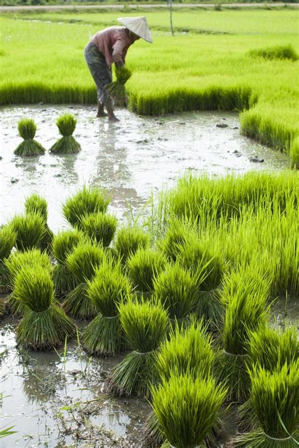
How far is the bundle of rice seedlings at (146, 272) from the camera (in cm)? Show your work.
Edge pixels: (158, 251), (136, 290)
Real size: about 22.6 cm
Size in pixels = sqrt((158 - 136)^2 + (290 - 251)^2) = 45 px
Focal length: about 600 px
Distance = focal length * real size / size in pixels = 600 * 22.6 / 45 = 301.3 cm
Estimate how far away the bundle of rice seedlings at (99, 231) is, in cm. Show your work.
Edge pixels: (80, 224), (117, 224)
Real size: about 22.1 cm
Size in pixels = 117 - 80 = 37 px
Distance = focal length * real size / size in pixels = 600 * 22.1 / 37 = 358.4 cm
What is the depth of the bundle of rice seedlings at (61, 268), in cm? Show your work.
Edge pixels: (69, 229), (58, 297)
Real size: about 39.7 cm
Size in pixels = sqrt((69 - 58)^2 + (297 - 229)^2) = 69 px
Distance = focal length * real size / size in pixels = 600 * 39.7 / 69 = 345.2 cm
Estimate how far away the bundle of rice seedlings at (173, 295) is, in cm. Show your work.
Edge pixels: (163, 269), (190, 312)
Real size: about 22.8 cm
Size in pixels = sqrt((190 - 163)^2 + (312 - 269)^2) = 51 px
Distance = focal length * real size / size in pixels = 600 * 22.8 / 51 = 268.2 cm
